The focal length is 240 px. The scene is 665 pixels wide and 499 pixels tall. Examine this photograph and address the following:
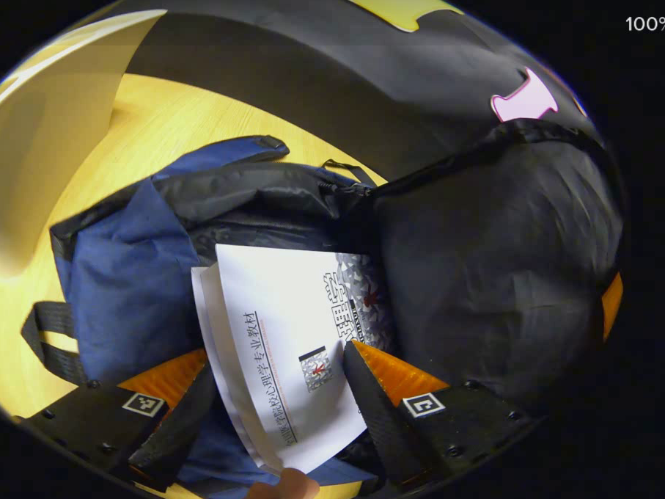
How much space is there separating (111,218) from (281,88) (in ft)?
1.112

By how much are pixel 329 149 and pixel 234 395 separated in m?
0.454

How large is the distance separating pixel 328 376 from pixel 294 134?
1.330ft

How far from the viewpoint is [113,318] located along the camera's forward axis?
0.086m

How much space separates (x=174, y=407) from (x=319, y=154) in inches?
16.88

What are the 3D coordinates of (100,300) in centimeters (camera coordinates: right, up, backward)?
(-13.7, -3.6, -8.3)

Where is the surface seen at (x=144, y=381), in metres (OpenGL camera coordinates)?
(-0.078, -0.067, -0.059)

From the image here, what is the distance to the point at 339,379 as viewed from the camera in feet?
0.418

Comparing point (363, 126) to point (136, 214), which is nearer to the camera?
point (136, 214)

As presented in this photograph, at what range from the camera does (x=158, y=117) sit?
194 mm

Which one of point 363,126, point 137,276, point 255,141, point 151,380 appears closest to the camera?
point 151,380

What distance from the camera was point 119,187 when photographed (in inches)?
5.55

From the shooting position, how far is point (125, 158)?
0.496 ft

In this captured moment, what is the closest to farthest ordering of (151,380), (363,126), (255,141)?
(151,380) → (255,141) → (363,126)

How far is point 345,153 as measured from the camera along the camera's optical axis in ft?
1.486

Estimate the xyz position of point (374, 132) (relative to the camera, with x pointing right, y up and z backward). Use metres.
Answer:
(0.093, 0.258, -0.399)

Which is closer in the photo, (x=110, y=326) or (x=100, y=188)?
(x=110, y=326)

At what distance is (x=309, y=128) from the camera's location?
0.378 metres

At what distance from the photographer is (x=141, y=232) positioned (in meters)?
0.114

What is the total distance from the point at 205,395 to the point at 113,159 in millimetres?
260

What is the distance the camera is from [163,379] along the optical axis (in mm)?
68

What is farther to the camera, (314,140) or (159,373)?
(314,140)

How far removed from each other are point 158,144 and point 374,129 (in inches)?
14.63
